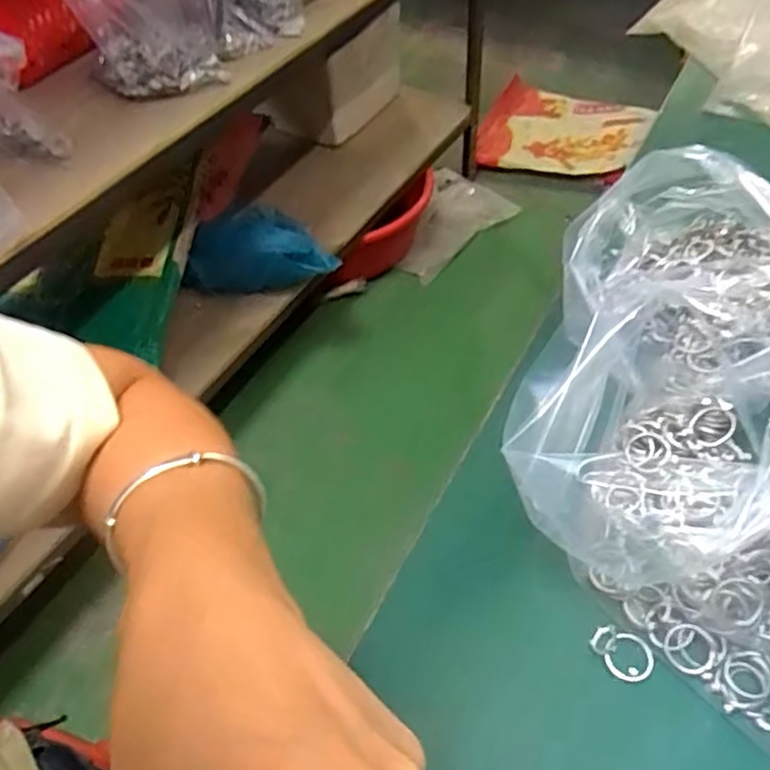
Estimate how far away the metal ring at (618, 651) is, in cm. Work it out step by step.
Opposite edges: (594, 631), (651, 676)
Real size ≈ 3.4 cm
Size in pixels = √((651 - 594)² + (676 - 631)²) = 73 px
Focal length ≈ 690 px
Distance from the camera = focal length × real size / size in pixels = 690 × 3.4 / 73 = 32.1 cm
